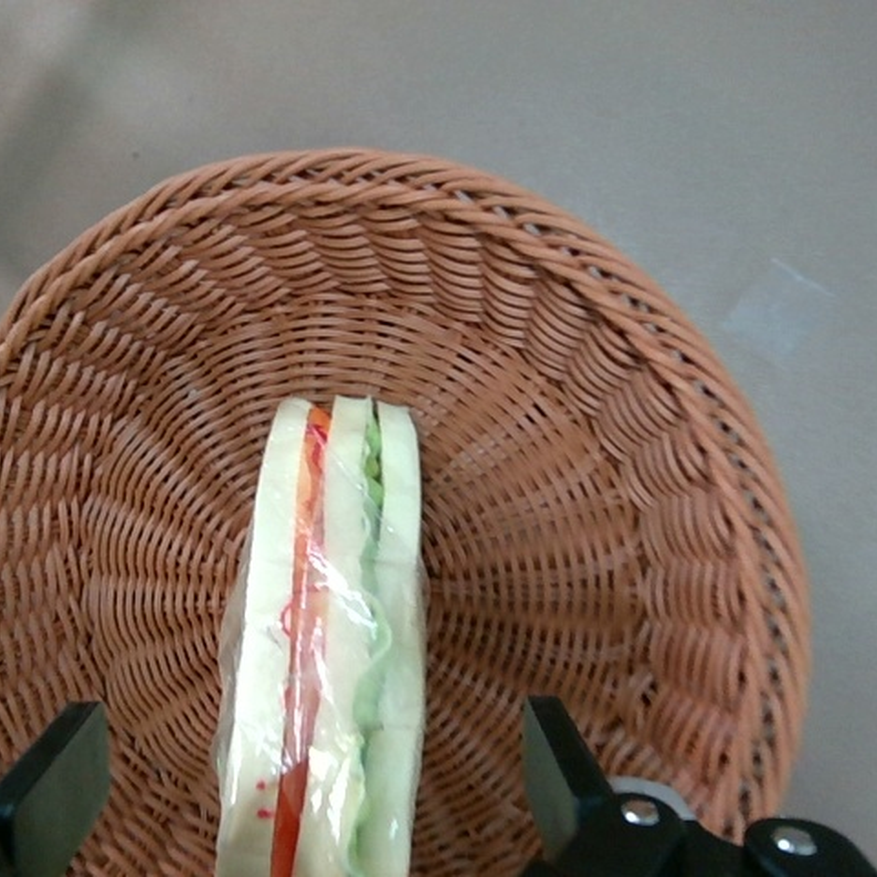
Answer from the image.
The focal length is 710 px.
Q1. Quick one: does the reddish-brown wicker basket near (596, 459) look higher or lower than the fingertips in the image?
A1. higher

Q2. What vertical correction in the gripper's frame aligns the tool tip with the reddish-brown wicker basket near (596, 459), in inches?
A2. 1.4 inches up

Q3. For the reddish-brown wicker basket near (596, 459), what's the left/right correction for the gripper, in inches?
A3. 3.7 inches to the right

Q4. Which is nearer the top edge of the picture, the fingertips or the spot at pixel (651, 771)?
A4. the fingertips

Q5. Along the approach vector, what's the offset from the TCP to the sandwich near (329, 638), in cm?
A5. 2.4 centimetres

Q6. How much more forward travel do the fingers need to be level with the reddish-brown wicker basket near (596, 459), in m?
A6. 0.089 metres

